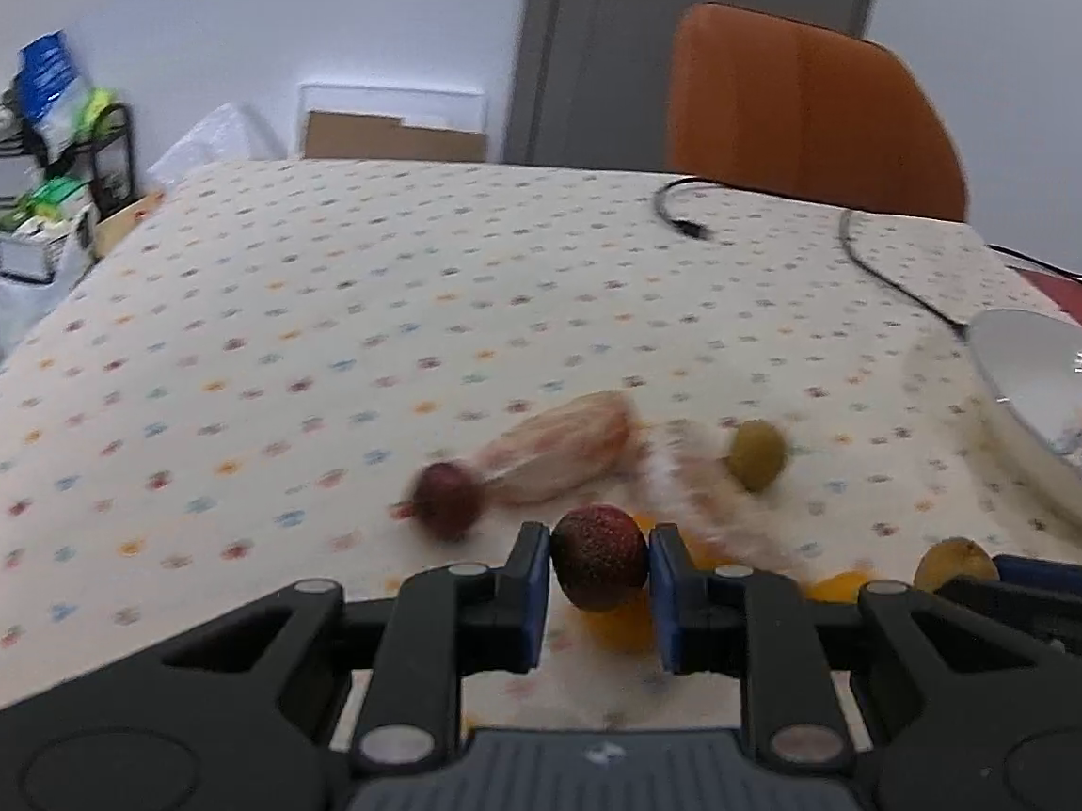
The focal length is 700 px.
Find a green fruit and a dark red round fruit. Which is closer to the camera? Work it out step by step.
Green fruit: at (757, 454), depth ≈ 25.4 cm
Dark red round fruit: at (599, 558), depth ≈ 13.8 cm
Compare the depths: 13.8 < 25.4
Closer: dark red round fruit
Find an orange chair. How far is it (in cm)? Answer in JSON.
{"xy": [809, 123], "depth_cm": 74.7}
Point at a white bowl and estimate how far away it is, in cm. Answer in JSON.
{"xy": [1044, 396], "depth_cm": 35.8}
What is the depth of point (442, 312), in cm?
33.0
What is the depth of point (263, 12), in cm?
136.7
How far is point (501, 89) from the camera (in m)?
1.60
